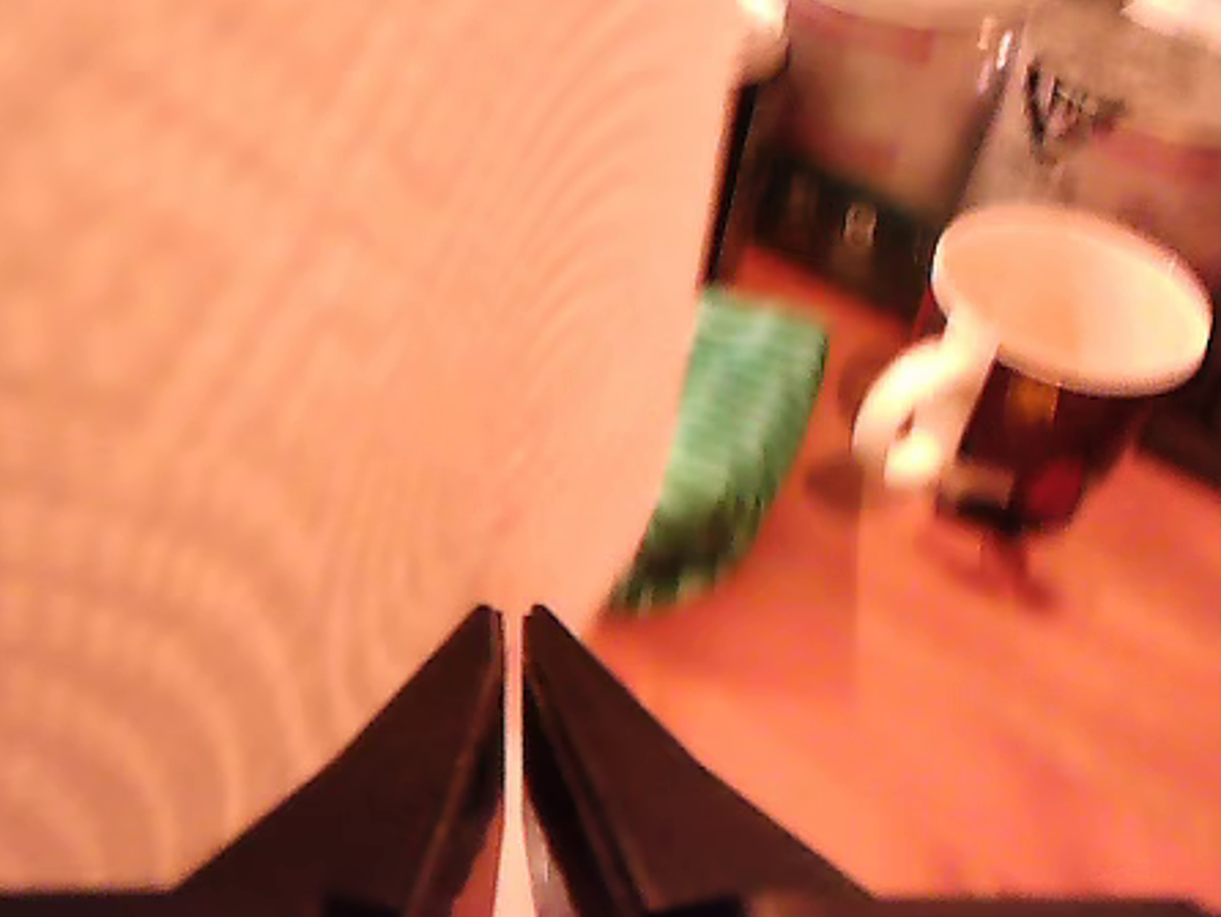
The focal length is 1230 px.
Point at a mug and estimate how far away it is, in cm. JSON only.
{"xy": [1066, 321], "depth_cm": 40.2}
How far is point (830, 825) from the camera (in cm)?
33.4
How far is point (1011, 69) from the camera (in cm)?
42.7
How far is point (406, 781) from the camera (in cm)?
9.2
